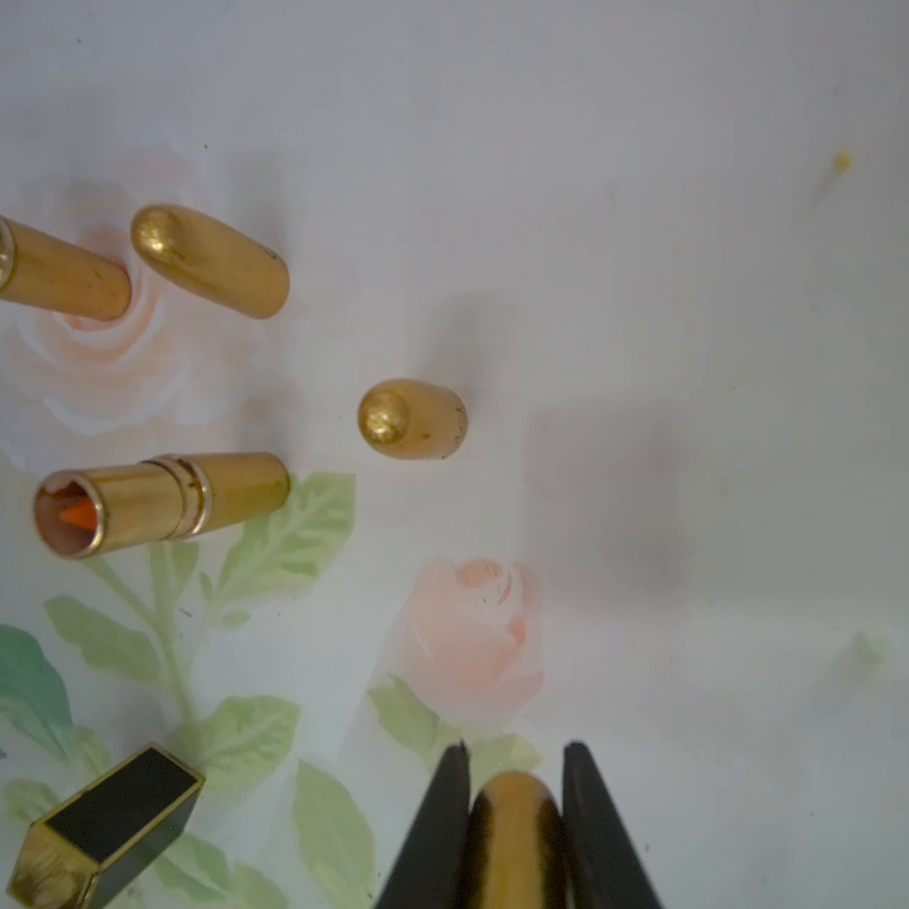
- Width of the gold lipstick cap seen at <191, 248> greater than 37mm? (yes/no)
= No.
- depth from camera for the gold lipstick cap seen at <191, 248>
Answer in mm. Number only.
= 118
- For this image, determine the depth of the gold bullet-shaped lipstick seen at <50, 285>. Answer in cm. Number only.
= 13.5
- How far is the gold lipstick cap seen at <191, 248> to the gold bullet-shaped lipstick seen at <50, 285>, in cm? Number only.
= 5.2
